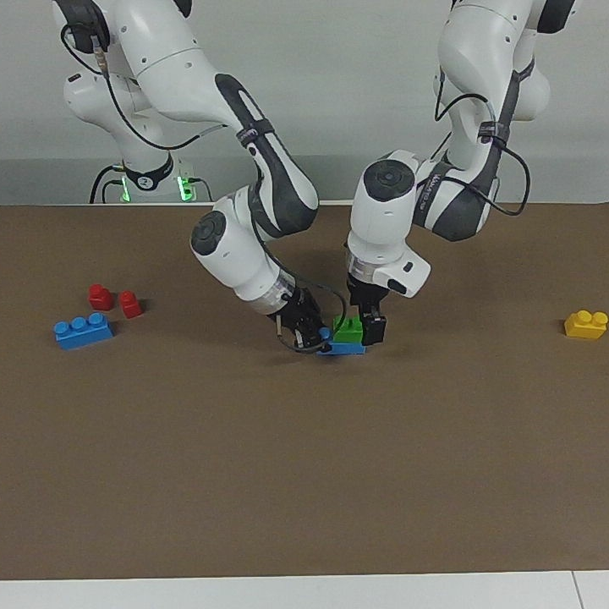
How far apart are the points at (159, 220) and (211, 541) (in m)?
0.72
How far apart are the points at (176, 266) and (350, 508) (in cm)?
61.5
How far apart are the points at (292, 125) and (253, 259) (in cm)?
117.5
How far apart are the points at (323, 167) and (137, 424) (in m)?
1.32
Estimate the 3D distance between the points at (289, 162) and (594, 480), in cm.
72.6
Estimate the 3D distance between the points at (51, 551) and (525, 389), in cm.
84.3
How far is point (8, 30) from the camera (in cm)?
149.6
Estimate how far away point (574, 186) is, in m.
2.10
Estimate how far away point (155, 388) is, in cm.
95.9
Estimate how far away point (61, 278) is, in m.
1.10
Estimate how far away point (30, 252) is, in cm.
113.6
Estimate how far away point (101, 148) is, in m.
1.84
